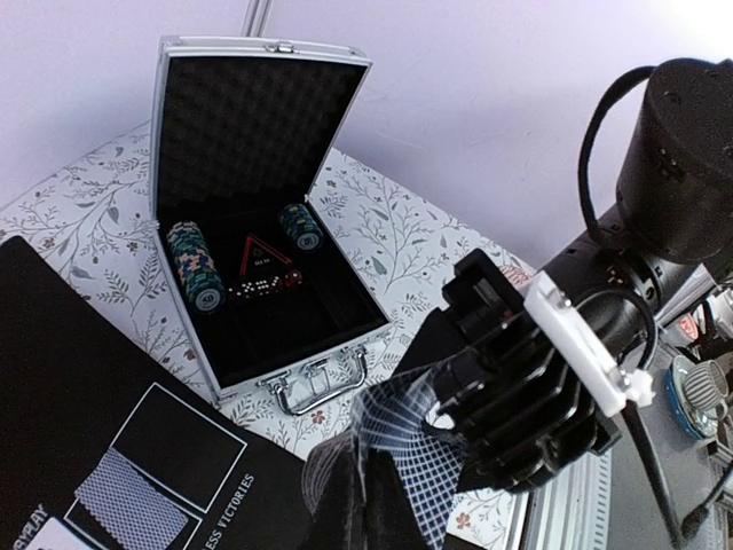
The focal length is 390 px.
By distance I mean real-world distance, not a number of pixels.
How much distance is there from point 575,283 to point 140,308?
0.38m

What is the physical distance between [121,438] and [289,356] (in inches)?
6.71

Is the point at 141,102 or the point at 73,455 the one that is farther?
the point at 141,102

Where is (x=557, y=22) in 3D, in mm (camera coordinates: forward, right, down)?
(466, 299, -380)

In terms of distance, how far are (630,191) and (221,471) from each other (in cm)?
33.2

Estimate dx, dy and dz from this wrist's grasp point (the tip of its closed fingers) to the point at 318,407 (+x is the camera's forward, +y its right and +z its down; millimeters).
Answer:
(270, -43, 82)

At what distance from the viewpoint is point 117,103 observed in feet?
1.48

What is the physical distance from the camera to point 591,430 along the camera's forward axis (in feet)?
0.22

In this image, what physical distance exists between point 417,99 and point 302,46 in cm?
36.6

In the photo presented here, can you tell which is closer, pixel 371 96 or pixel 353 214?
pixel 353 214

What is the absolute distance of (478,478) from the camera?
0.445ft

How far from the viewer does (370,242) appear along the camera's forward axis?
546 millimetres

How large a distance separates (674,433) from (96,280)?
0.94m

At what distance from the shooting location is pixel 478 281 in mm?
157

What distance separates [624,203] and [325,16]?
0.64 m

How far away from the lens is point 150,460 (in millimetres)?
260

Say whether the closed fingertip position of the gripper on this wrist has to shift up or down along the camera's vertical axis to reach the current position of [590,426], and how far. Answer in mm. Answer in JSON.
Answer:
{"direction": "up", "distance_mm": 19}

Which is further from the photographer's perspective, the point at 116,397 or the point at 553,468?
the point at 116,397

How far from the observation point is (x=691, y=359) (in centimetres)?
71.5

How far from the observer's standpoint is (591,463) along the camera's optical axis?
42.7 cm

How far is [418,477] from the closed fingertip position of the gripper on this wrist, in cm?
3.1

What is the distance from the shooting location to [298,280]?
1.403 feet

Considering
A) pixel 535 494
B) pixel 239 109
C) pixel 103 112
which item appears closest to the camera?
pixel 239 109

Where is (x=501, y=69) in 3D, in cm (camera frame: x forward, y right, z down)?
(54.8, 22.4, -32.4)

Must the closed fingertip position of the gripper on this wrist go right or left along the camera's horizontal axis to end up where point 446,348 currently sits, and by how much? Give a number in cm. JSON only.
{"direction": "right", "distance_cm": 3.2}

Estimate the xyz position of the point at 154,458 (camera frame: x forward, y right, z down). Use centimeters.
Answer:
(26.1, -17.0, 15.4)

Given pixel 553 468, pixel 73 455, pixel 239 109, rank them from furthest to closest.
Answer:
pixel 239 109 > pixel 73 455 > pixel 553 468
